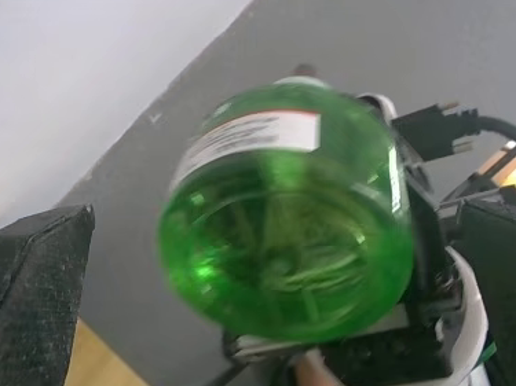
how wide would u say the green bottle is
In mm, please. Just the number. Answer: 55
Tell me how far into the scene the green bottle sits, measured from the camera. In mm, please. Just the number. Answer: 124
